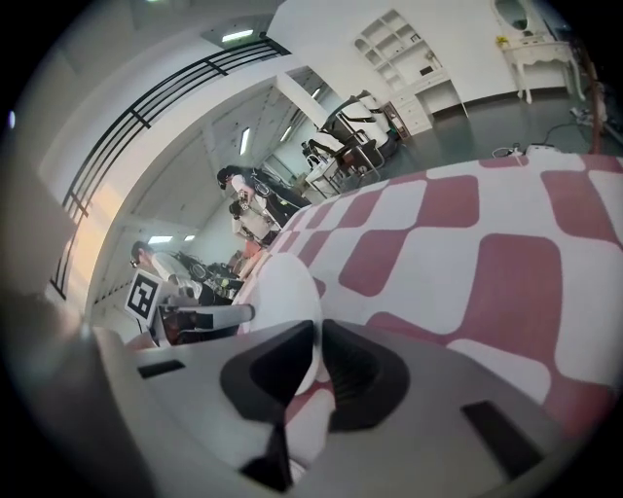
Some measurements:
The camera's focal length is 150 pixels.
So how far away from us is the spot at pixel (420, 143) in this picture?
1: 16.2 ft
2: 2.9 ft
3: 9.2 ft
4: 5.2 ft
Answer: 4
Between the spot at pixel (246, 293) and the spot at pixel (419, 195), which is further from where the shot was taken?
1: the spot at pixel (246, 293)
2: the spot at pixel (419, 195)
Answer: 1
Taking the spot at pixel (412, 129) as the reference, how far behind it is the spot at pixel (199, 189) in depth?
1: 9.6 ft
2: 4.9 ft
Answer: 2
